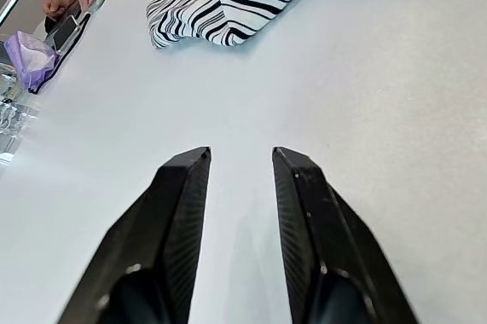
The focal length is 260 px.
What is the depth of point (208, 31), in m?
0.218
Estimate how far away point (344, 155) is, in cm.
12.2
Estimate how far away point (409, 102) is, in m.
0.115
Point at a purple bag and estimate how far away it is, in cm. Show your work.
Position in the image: (27, 58)
Endpoints: (8, 37), (47, 76)
Apparent size = sqrt((47 - 8)^2 + (76 - 37)^2) = 55 px
Real size: about 11.5 cm
Distance = focal length * real size / apparent size = 260 * 11.5 / 55 = 54.4 cm
